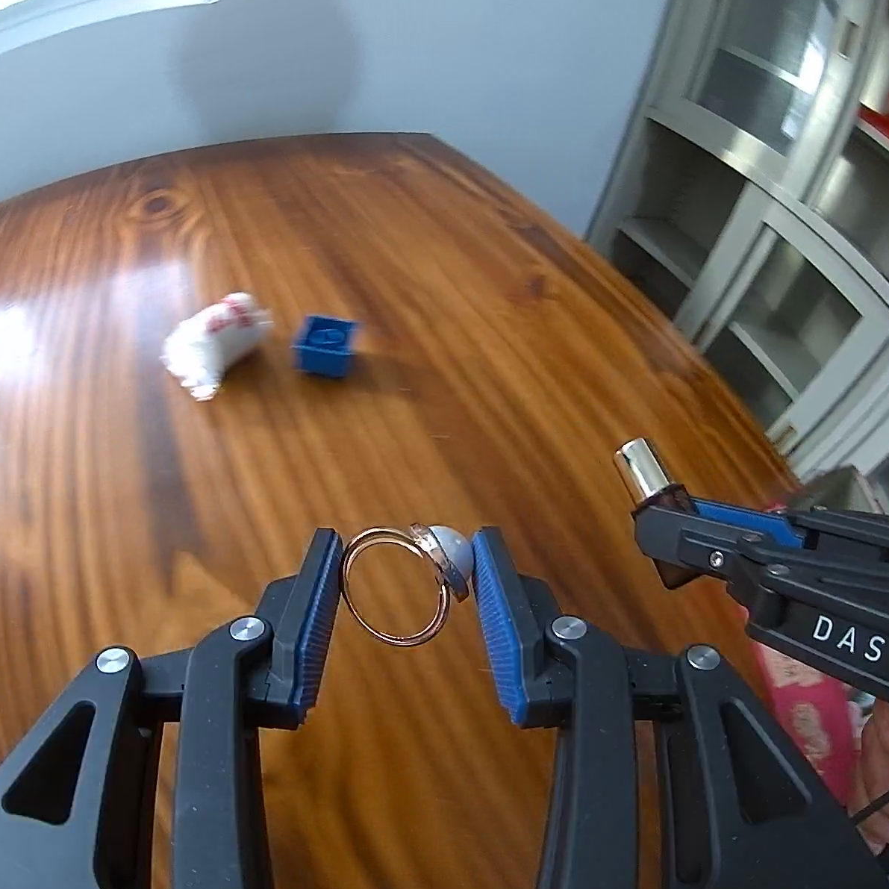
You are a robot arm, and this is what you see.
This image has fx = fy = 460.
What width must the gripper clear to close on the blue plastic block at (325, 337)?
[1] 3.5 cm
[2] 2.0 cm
[1]
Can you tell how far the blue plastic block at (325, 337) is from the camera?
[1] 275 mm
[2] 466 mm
[1]
